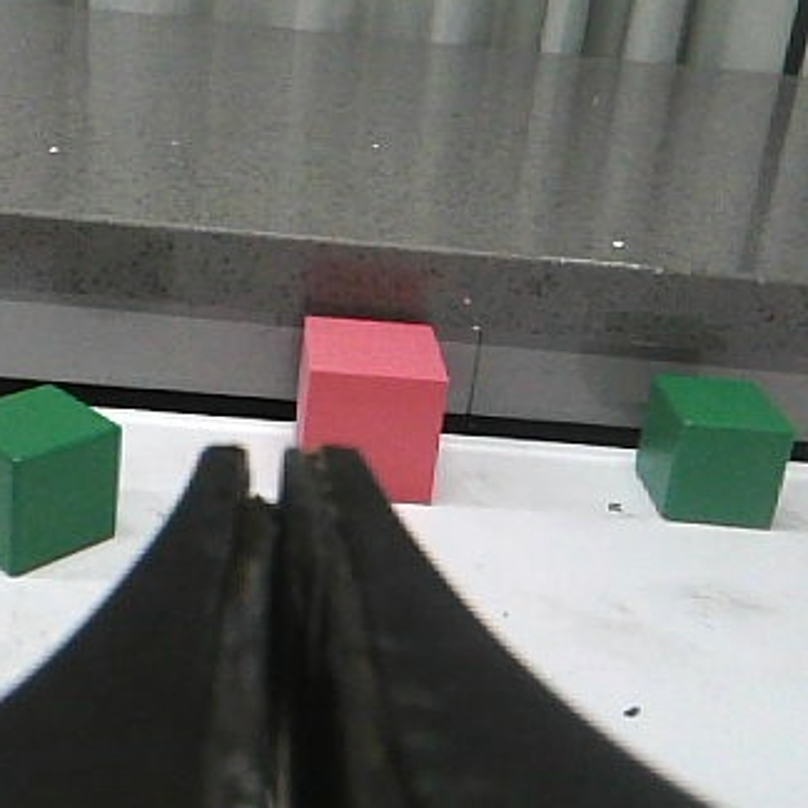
The distance from the green cube at pixel column 716, row 445 to the pinkish-red cube at pixel column 370, row 405 is 15.1 cm.
A gripper closing on the green cube at pixel column 716, row 445 needs an opening of about 6.4 cm.
From where the picture was taken, the pinkish-red cube at pixel column 370, row 405 is about 51.4 cm away.
The camera sees the green cube at pixel column 716, row 445 at a depth of 52.8 cm.
